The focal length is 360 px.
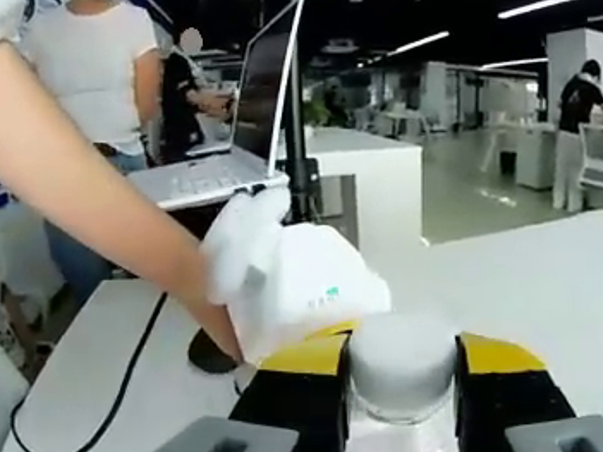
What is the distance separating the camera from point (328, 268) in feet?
0.473

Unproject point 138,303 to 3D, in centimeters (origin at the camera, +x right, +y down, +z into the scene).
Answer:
(-24.2, 11.5, 48.3)

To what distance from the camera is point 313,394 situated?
8.2 centimetres

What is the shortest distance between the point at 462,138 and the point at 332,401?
5.062m

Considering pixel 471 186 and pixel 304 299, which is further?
pixel 471 186

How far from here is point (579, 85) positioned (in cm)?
219.5

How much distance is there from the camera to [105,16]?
0.758 metres

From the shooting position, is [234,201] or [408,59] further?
[408,59]

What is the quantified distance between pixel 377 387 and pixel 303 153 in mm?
515

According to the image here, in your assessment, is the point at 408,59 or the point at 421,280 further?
the point at 408,59

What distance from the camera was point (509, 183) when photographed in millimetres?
3781

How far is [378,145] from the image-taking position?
6.692ft

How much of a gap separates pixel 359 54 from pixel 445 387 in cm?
517.5

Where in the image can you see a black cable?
(121, 397)

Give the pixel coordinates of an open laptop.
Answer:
(236,145)

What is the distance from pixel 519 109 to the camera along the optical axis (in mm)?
4050

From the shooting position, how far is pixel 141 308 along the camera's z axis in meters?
0.470

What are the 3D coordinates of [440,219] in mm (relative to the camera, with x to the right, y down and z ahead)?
(1174, -46, 2913)

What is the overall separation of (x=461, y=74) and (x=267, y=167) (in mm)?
4949
